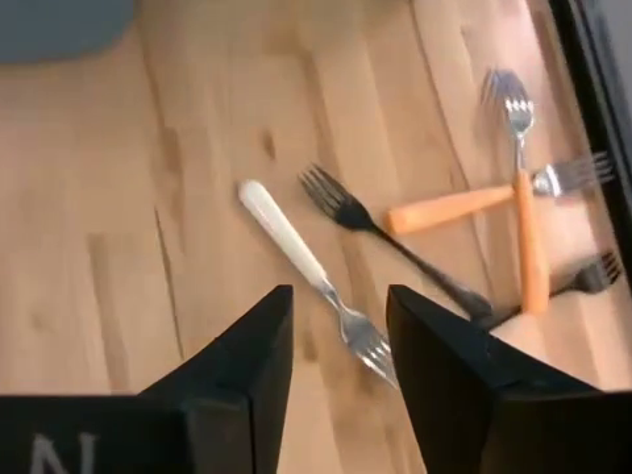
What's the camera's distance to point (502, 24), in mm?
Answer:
roughly 370 mm
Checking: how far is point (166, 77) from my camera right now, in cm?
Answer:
roughly 29.6 cm
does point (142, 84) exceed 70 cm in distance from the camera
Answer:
no
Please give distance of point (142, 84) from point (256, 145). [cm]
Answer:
roughly 8.7 cm
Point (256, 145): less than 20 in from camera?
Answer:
yes
